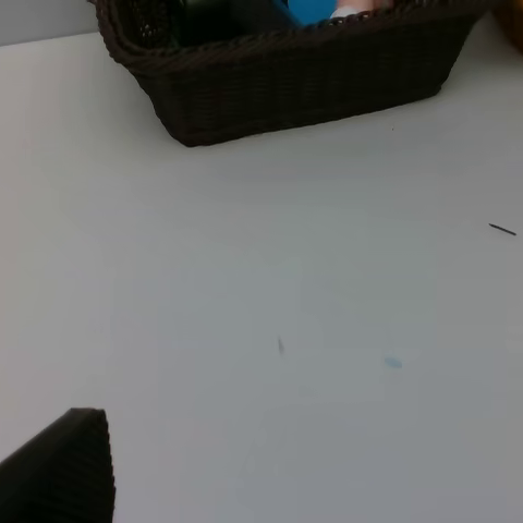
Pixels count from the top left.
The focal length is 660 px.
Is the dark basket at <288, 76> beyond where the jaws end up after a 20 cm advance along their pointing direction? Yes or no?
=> Yes
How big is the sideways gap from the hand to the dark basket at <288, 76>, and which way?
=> The left/right gap between the gripper fingers and the dark basket at <288, 76> measures 0.5 in left.
